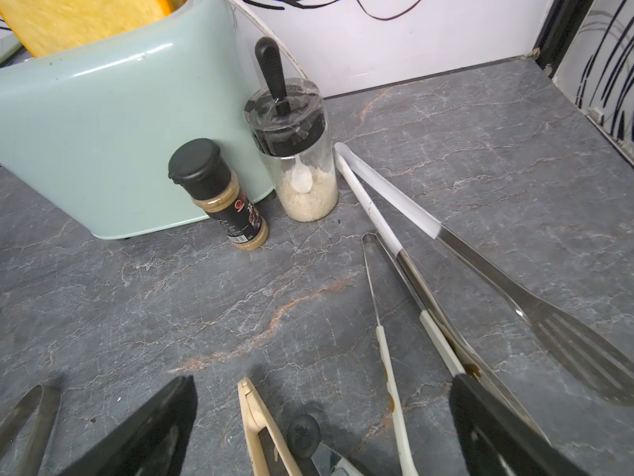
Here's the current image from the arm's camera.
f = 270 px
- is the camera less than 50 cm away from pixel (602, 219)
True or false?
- True
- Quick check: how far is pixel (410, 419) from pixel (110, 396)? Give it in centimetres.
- Somewhere around 24.5 cm.
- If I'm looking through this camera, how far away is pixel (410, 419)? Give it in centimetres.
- I'd say 18.1 cm.
